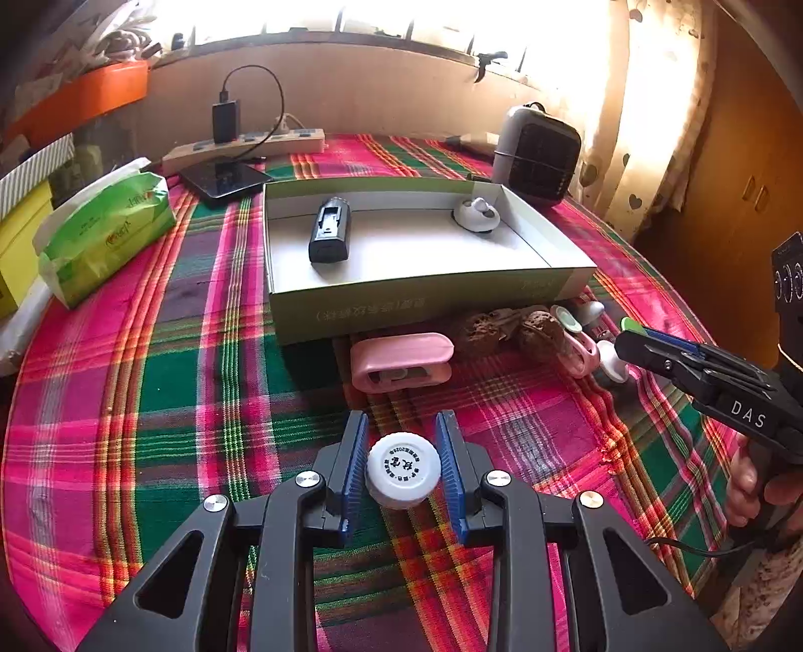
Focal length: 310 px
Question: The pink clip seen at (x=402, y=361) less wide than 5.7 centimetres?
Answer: Yes

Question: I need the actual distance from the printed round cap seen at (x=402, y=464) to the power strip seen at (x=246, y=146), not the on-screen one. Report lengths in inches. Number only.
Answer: 17.8

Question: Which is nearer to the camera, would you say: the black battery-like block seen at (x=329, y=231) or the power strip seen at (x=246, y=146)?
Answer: black battery-like block

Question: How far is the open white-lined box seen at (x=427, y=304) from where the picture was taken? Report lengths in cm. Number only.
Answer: 17.1

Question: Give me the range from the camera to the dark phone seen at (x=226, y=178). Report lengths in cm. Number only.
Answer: 27.1

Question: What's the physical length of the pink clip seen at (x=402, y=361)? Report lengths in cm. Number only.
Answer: 4.6

